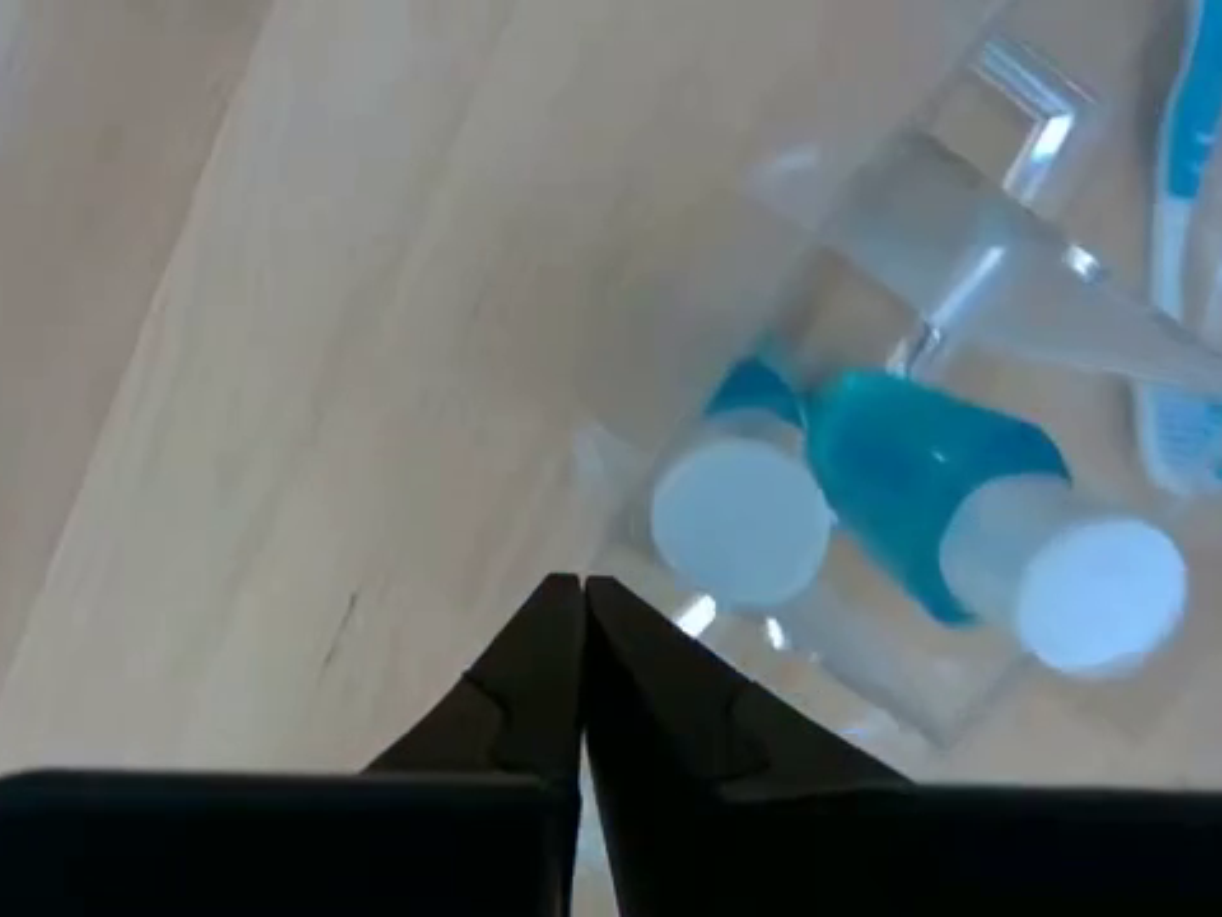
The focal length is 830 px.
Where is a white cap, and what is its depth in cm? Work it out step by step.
Location: (1060, 564)
Opposite edges: (1026, 648), (1099, 505)
Span in pixels = sqrt((1099 - 1026)^2 + (648 - 505)^2) = 161 px
Actual span: about 2.1 cm
Depth = focal length * actual span / span in pixels = 830 * 2.1 / 161 = 10.8 cm
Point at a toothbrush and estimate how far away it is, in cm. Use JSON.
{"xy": [1190, 424], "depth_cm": 18.6}
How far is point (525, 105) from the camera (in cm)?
18.0
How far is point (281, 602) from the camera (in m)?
0.211
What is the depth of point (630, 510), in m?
0.204
